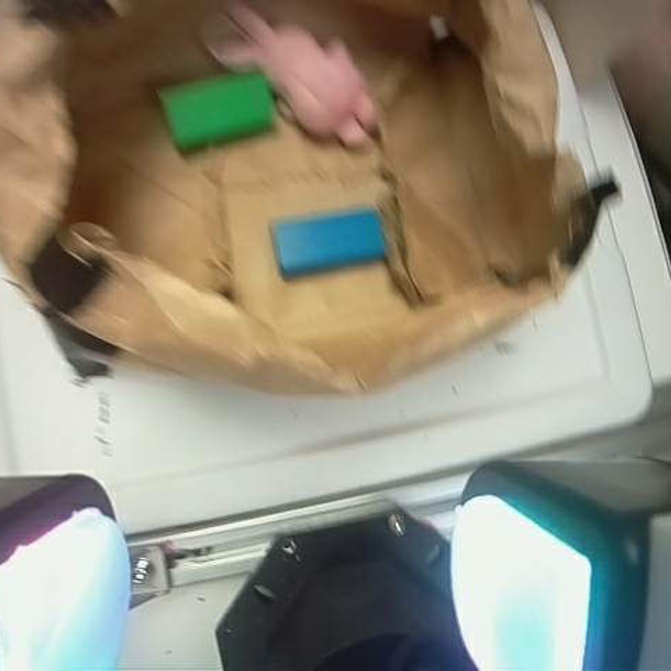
Q: I'm about to grab the blue block. How wide is it?
(A) 27.5 cm (B) 3.2 cm (C) 6.5 cm (D) 13.4 cm
A: B
Q: how big is the blue block lengthwise
(A) 25.9 cm (B) 6.3 cm (C) 3.1 cm (D) 12.7 cm
A: B
